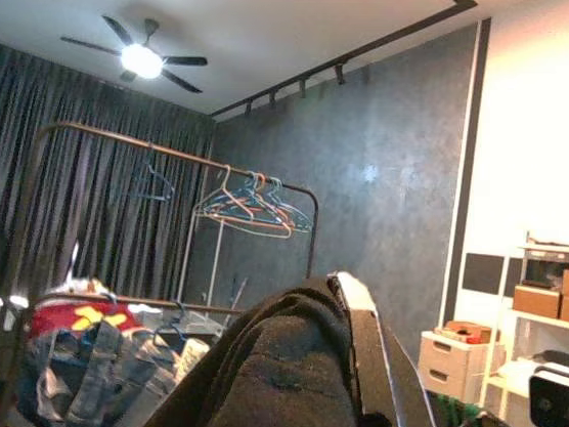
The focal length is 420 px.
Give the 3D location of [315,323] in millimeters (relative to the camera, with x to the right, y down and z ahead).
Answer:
(6, 22, 82)

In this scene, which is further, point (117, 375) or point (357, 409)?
point (117, 375)

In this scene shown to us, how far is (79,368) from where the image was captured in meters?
0.936

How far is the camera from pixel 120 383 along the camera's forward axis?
91.2cm

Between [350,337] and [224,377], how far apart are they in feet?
0.086

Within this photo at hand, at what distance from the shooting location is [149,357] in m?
0.969

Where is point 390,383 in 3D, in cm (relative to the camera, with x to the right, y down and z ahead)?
(2.0, 3.2, 7.7)

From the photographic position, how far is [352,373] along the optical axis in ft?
0.255

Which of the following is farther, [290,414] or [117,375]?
[117,375]

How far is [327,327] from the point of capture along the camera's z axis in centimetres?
8.1

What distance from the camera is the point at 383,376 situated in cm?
7.7

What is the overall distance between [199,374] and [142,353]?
3.199 ft

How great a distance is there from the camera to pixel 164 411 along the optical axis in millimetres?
92

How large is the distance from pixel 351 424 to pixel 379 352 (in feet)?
0.050

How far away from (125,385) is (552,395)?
0.869 metres

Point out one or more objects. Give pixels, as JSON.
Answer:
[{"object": "clothes rack", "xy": [172, 152]}]

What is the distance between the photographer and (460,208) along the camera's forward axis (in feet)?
7.375

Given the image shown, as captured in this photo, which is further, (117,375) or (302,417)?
(117,375)
